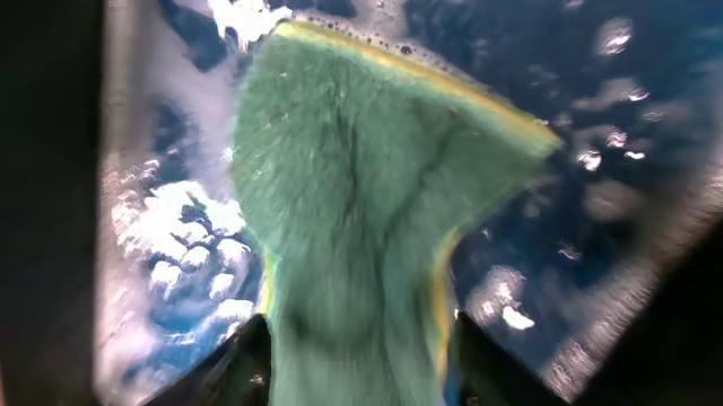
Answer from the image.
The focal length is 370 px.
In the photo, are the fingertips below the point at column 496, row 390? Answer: no
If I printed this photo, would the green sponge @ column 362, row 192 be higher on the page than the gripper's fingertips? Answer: yes
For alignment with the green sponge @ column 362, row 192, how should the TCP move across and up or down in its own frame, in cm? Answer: 0.1 cm right, 3.0 cm up
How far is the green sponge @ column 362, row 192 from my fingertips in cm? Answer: roughly 3.8 cm
